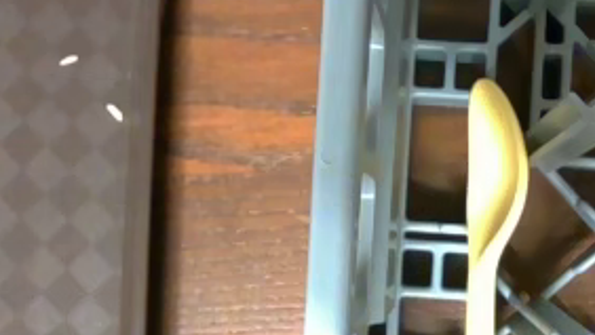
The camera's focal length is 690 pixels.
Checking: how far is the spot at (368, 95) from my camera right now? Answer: Looks like 16.2 centimeters.
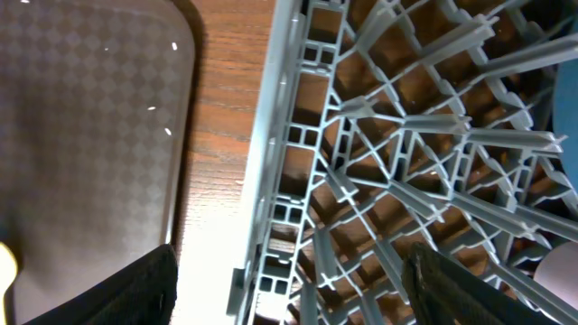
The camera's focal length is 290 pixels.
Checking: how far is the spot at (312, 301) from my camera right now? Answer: Looks like 23.4 centimeters.
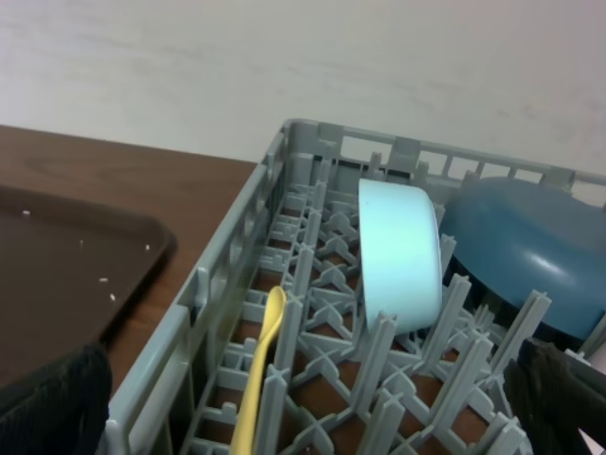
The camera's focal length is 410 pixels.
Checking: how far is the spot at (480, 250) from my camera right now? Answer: Looks like 32.3 centimeters.
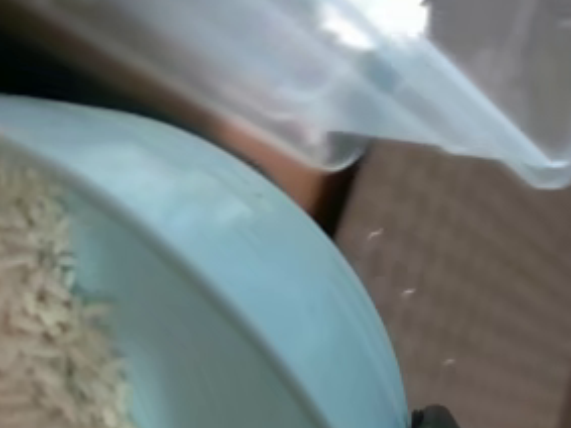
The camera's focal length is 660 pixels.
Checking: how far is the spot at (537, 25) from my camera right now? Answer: Looks like 20.6 centimeters.
